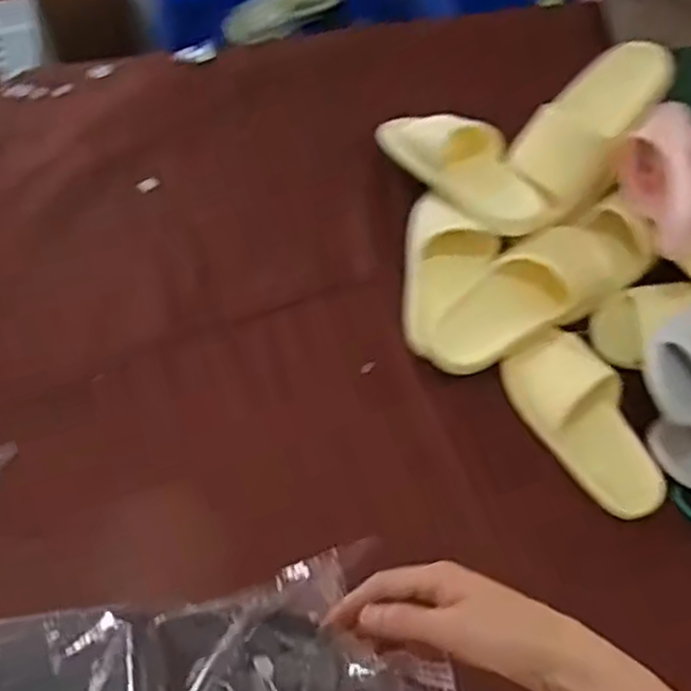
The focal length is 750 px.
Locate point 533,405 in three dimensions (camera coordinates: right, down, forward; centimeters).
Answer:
(22.0, 7.1, 89.2)

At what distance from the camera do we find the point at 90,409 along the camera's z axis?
0.860 m

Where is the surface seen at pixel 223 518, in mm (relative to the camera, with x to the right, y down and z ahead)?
(-137, 194, 821)

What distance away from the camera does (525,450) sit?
2.901ft

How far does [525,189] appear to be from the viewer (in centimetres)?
93.3

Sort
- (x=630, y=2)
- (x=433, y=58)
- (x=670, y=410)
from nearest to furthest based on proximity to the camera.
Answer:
(x=670, y=410) → (x=630, y=2) → (x=433, y=58)

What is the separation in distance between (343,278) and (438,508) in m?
0.307

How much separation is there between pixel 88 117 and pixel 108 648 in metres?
0.829

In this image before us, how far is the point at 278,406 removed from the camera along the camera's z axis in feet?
2.897

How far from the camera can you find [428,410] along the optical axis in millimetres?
878

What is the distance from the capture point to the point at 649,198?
1010 mm

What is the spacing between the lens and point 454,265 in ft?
3.006

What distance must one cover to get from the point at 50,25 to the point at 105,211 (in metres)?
0.646

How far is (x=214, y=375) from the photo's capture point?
2.946 feet

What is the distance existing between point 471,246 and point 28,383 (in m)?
0.557

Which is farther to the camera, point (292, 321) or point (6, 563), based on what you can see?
point (292, 321)

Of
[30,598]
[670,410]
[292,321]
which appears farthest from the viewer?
[292,321]

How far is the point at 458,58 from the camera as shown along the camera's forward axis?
1.305m

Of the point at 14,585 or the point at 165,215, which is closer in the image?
the point at 14,585

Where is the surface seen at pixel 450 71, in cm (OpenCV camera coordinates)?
(17.7, -46.8, 131.5)

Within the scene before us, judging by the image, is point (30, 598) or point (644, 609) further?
point (644, 609)

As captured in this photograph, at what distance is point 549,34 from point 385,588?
106.9 centimetres

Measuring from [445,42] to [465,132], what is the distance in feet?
1.337
